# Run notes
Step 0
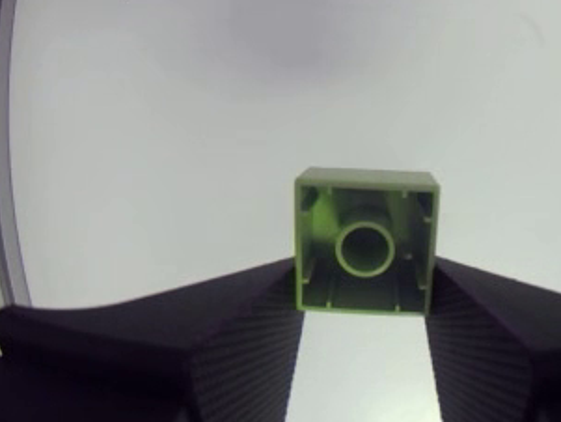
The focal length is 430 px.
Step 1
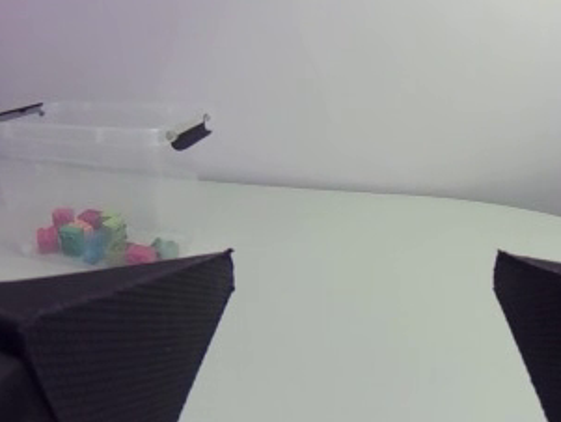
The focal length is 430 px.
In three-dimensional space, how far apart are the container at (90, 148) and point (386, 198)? 53.0 centimetres.
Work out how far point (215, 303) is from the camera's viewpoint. 9.9 centimetres.
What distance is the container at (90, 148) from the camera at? 40.6 centimetres.
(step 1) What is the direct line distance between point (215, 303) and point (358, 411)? 25.2 centimetres.
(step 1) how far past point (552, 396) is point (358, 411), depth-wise 23.2 centimetres.
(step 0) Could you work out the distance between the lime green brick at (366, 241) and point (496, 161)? 12.4 centimetres.
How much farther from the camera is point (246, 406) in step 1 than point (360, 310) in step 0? 21.4 centimetres.
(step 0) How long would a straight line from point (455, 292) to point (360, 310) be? 2.7 centimetres.
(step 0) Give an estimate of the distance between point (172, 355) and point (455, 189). 17.5 centimetres.
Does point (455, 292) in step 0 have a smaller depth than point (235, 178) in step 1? Yes.
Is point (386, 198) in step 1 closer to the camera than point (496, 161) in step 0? No.
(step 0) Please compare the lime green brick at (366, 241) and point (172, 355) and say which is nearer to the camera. Point (172, 355).
